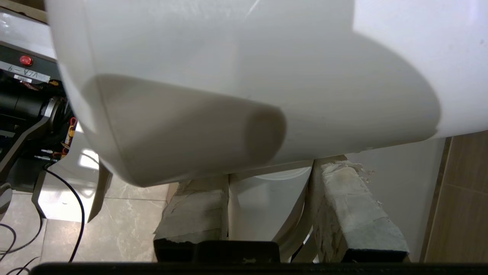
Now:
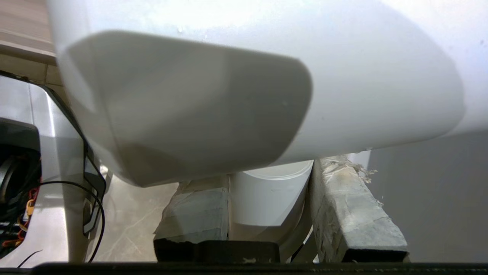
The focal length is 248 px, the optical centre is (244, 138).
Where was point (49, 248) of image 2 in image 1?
[86, 162]
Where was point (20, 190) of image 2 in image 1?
[62, 120]
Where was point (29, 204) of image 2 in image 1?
[70, 129]
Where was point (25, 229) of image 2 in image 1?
[68, 147]
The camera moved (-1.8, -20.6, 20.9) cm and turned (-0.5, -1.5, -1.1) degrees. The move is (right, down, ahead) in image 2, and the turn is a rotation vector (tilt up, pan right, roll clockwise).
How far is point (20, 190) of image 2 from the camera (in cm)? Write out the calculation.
Same point in image 1: (62, 120)
Lens distortion: small
With the camera's turn undone = (62, 120) rotated by (0.5, 1.5, 1.1) degrees = (72, 115)
Parallax in y = 115 − 190 = -75 px
Pixels from centre = 115 − 138 = -23 px
Depth = (focal length × move down − pixels from centre × move ahead) / parallax = (248 × (-20.6) − (-23) × 20.9) / (-75) = (-5108.8 − (-480.7)) / (-75) = -4628.1 / (-75) = 61.7 cm
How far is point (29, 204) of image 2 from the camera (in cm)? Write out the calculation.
Same point in image 1: (70, 129)
Lens distortion: small
With the camera's turn undone = (70, 129) rotated by (0.5, 1.5, 1.1) degrees = (80, 124)
Parallax in y = 124 − 204 = -80 px
Pixels from centre = 124 − 138 = -14 px
Depth = (focal length × move down − pixels from centre × move ahead) / parallax = (248 × (-20.6) − (-14) × 20.9) / (-80) = (-5108.8 − (-292.6)) / (-80) = -4816.2 / (-80) = 60.2 cm
